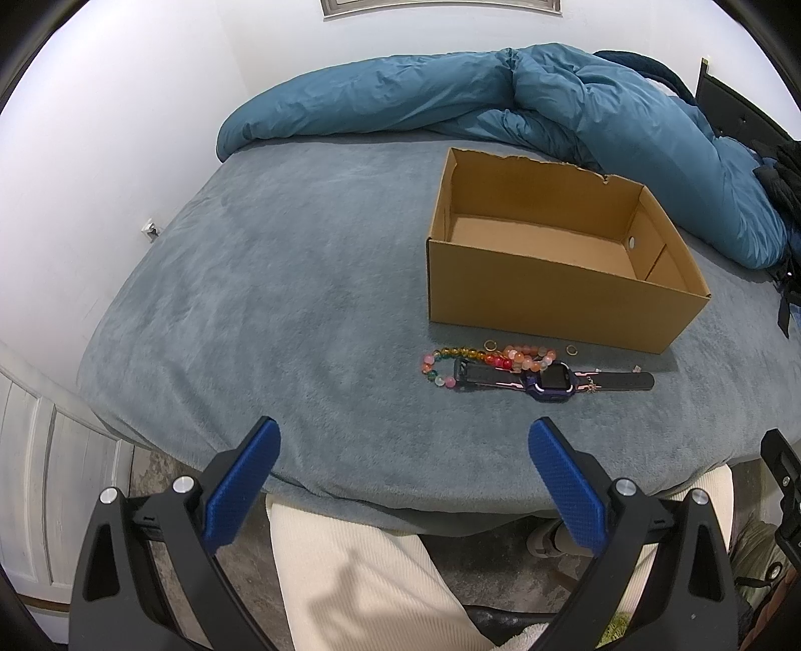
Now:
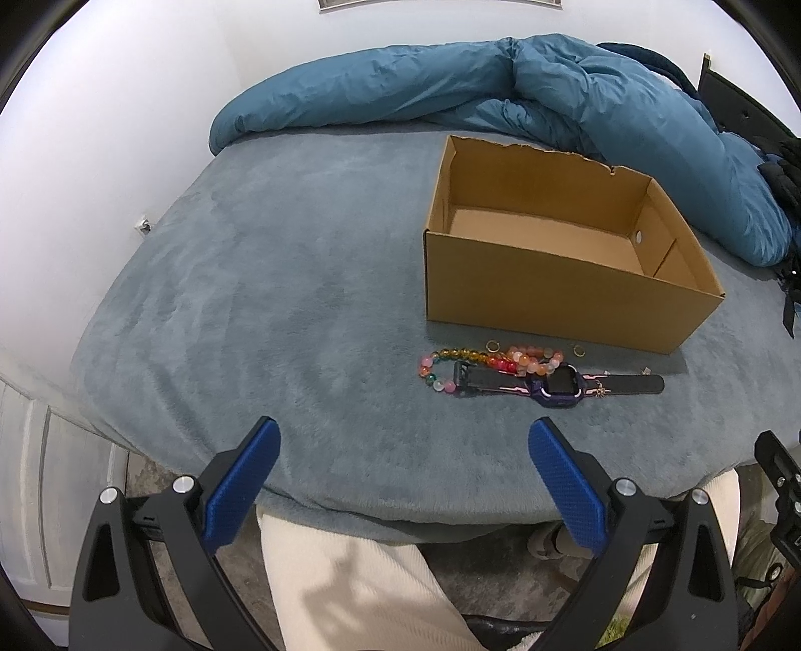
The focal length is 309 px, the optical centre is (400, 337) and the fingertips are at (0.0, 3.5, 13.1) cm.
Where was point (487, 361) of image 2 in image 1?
[484, 359]
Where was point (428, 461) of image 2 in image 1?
[431, 451]
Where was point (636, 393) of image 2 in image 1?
[627, 390]
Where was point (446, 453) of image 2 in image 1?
[447, 443]
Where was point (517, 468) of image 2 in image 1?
[513, 458]
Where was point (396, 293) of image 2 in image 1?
[401, 296]
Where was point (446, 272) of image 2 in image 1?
[447, 276]
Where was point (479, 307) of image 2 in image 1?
[477, 309]
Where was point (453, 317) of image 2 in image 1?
[454, 318]
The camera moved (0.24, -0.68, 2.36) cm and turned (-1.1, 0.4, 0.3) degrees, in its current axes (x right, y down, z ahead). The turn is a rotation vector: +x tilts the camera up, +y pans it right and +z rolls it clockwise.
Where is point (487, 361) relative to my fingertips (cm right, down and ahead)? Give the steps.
Same point in image 1: (484, 359)
Lens distortion: small
Without the rotation = (484, 359) rotated by (1.1, -0.4, -0.3) degrees = (482, 353)
Disparity in y = 353 - 361 = -8 px, too small to triangulate
Estimated depth ≈ 27.5 cm
Right of the camera ≈ 7.9 cm
Down from the camera ≈ 2.2 cm
Offset = (right, down, depth) - fingertips = (7.9, 2.2, 27.5) - (0.0, 3.5, 13.1) = (7.9, -1.3, 14.4) cm
Between the fingers? no
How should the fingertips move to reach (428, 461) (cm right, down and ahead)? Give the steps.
Same point in image 1: (431, 451)
Lens distortion: too large to triangulate
Estimated depth ≈ 24.3 cm
Right of the camera ≈ 2.3 cm
Down from the camera ≈ 10.4 cm
Offset = (right, down, depth) - fingertips = (2.3, 10.4, 24.3) - (0.0, 3.5, 13.1) = (2.3, 6.9, 11.2) cm
Between the fingers? no
